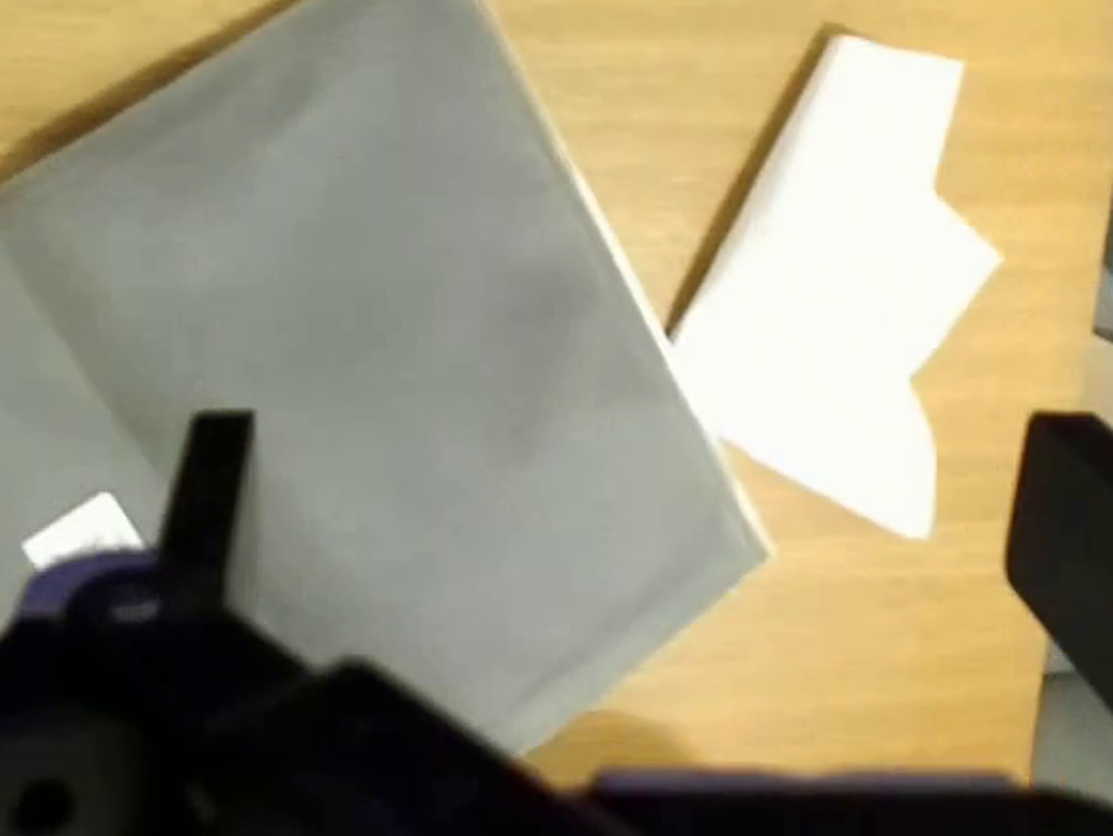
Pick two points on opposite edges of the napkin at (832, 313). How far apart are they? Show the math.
True size ≈ 15.5 cm
Edge pixels: (791, 478), (898, 51)
Size in pixels = √((898 − 791)² + (478 − 51)²) = 440 px
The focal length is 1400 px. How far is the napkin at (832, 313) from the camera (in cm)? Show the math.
Distance from the camera = focal length × true size / size in pixels = 1400 × 15.5 / 440 = 49.3 cm
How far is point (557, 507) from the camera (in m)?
0.490
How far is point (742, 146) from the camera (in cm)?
48.5
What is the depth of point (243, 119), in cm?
43.4
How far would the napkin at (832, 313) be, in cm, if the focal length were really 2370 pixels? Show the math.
Distance from the camera = focal length × true size / size in pixels = 2370 × 15.5 / 440 = 83.5 cm
